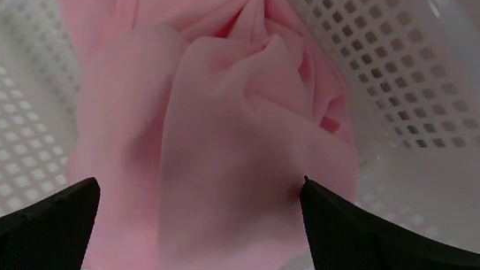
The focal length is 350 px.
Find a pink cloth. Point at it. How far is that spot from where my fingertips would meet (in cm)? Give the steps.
Where the fingertips would meet: pixel (198, 187), depth ≈ 14.9 cm
Pink cloth: pixel (213, 103), depth ≈ 14.8 cm
Forward = object depth - fingertip depth = 14.8 - 14.9 = -0.1 cm
Right of the fingertips ≈ 0.6 cm
Down from the fingertips ≈ -3.6 cm
Distance = sqrt(forward^2 + right^2 + down^2) = sqrt((-0.1)^2 + 0.6^2 + (-3.6)^2) = 3.7 cm
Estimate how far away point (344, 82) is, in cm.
22.1
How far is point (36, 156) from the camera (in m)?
0.231
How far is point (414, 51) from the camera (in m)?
0.172
